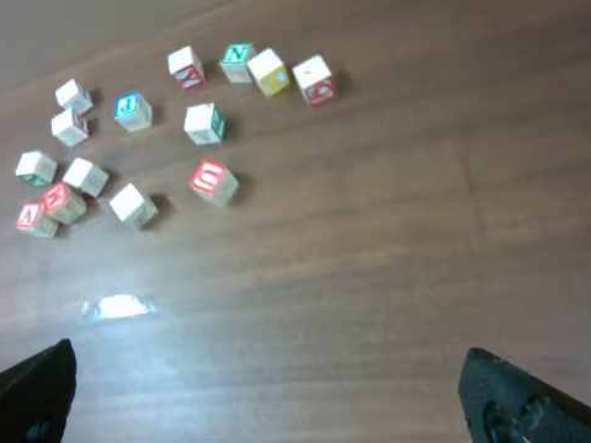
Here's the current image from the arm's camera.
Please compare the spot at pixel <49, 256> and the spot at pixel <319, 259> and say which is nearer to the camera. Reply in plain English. The spot at pixel <319, 259>, it seems.
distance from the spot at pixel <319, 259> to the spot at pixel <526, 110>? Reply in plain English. That's roughly 213 mm.
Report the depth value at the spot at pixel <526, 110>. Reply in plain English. I'd estimate 344 mm.
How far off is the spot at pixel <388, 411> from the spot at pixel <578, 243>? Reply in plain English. Estimated: 180 mm.
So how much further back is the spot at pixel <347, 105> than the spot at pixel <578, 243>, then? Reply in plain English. Roughly 102 mm.
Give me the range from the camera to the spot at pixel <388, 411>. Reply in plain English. Somewhere near 285 mm.
